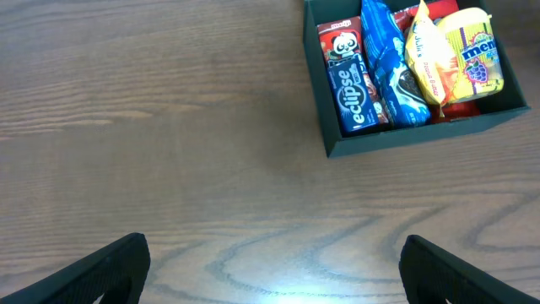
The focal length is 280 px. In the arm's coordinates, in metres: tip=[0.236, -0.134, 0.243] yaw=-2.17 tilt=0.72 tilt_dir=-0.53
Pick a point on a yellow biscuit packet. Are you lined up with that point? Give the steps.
Yellow biscuit packet: pixel (430, 55)
Spot straight below the gripper: (282, 232)
Error right in the picture ≈ 0.159 m
Error up in the picture ≈ 0.184 m
Picture right, in the arm's axes = (cos(yaw), sin(yaw)) = (cos(-2.17), sin(-2.17)) = (-0.564, -0.826)
Picture up, in the arm's axes = (-sin(yaw), cos(yaw)) = (0.826, -0.564)
Move = error right × picture right + error up × picture up = 0.159 × (-0.564, -0.826) + 0.184 × (0.826, -0.564) = (0.062, -0.235) m
Goal = tip + move = (0.236, -0.134) + (0.062, -0.235) = (0.298, -0.369) m
Length of the move = √(0.062² + (-0.235)²) = 0.243 m
Lined up (within 0.02 m)? 0.243 ≥ 0.02, so no
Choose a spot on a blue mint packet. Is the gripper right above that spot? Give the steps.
Blue mint packet: pixel (394, 81)
Spot straight below the gripper: (282, 232)
Error right in the picture ≈ 0.129 m
Error up in the picture ≈ 0.168 m
Picture right, in the arm's axes = (cos(yaw), sin(yaw)) = (cos(-2.17), sin(-2.17)) = (-0.564, -0.826)
Picture up, in the arm's axes = (-sin(yaw), cos(yaw)) = (0.826, -0.564)
Move = error right × picture right + error up × picture up = 0.129 × (-0.564, -0.826) + 0.168 × (0.826, -0.564) = (0.066, -0.201) m
Goal = tip + move = (0.236, -0.134) + (0.066, -0.201) = (0.302, -0.335) m
Length of the move = √(0.066² + (-0.201)²) = 0.212 m
Lined up (within 0.02 m)? 0.212 ≥ 0.02, so no
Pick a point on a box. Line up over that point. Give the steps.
Box: pixel (501, 105)
Spot straight below the gripper: (282, 232)
Error right in the picture ≈ 0.247 m
Error up in the picture ≈ 0.140 m
Picture right, in the arm's axes = (cos(yaw), sin(yaw)) = (cos(-2.17), sin(-2.17)) = (-0.564, -0.826)
Picture up, in the arm's axes = (-sin(yaw), cos(yaw)) = (0.826, -0.564)
Move = error right × picture right + error up × picture up = 0.247 × (-0.564, -0.826) + 0.140 × (0.826, -0.564) = (-0.024, -0.283) m
Goal = tip + move = (0.236, -0.134) + (-0.024, -0.283) = (0.212, -0.417) m
Length of the move = √((-0.024)² + (-0.283)²) = 0.284 m
Already lined up (within 0.02 m)? 0.284 ≥ 0.02, so no
